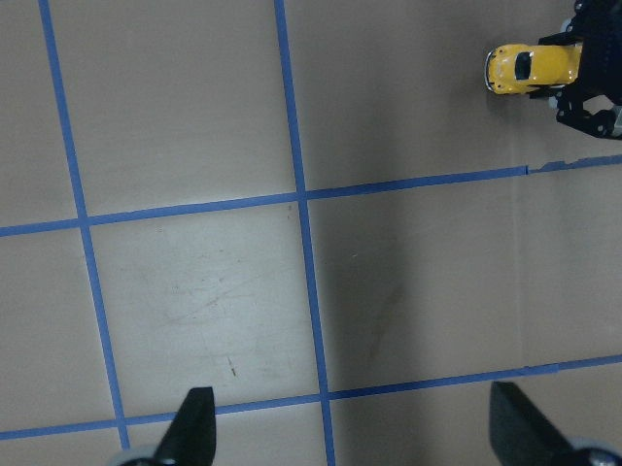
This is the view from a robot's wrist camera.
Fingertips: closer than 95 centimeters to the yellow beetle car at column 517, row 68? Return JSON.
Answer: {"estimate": true}
